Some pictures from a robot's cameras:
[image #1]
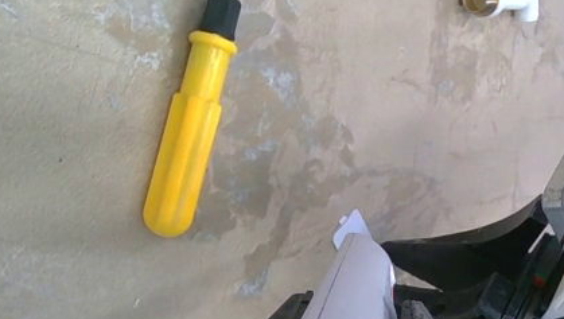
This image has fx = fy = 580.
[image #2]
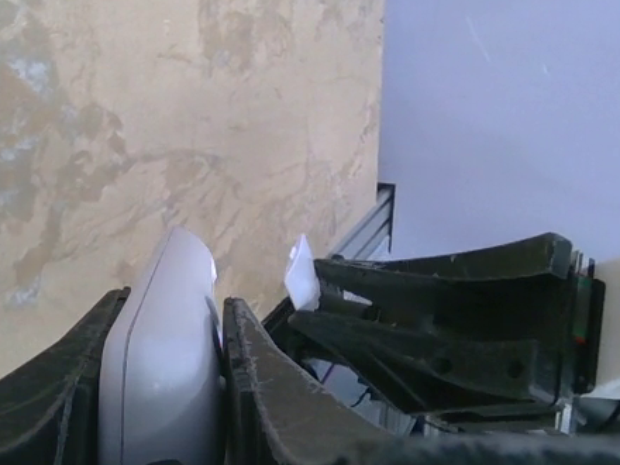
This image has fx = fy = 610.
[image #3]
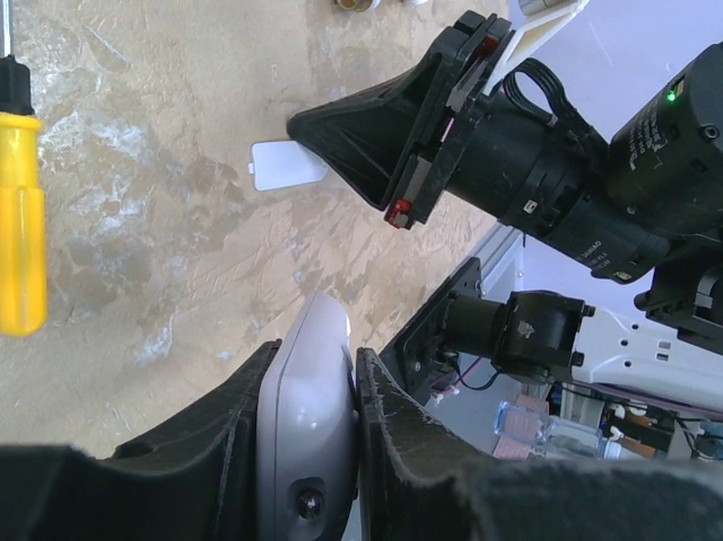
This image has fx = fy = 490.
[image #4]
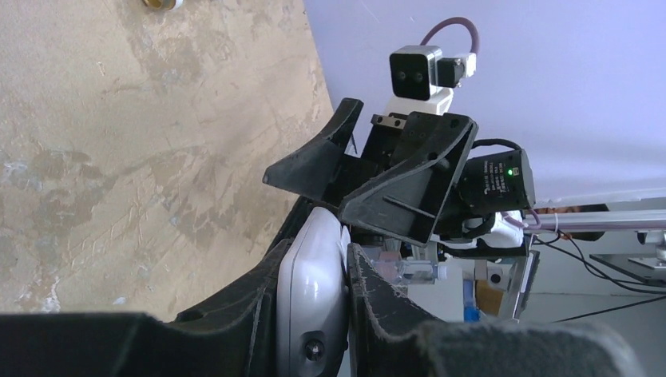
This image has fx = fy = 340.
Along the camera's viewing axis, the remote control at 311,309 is 9.0cm out.
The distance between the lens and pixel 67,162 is 22.4cm.
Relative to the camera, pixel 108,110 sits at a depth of 25.3cm.
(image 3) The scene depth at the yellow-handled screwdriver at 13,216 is 16.7cm.
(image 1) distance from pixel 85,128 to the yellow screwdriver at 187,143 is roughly 3.6cm
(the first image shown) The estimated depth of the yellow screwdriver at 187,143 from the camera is 23.6cm.
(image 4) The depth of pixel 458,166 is 24.9cm.
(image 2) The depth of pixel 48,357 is 9.6cm.
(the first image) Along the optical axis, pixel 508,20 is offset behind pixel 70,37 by 24.2cm.
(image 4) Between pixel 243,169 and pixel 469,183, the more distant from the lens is pixel 243,169.
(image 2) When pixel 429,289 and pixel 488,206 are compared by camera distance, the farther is pixel 488,206.
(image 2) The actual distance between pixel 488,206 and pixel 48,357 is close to 75.6cm.
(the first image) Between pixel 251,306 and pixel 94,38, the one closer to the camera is pixel 94,38.
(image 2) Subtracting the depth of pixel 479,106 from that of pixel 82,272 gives -45.7cm.
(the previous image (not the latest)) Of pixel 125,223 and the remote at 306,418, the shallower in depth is the remote at 306,418.
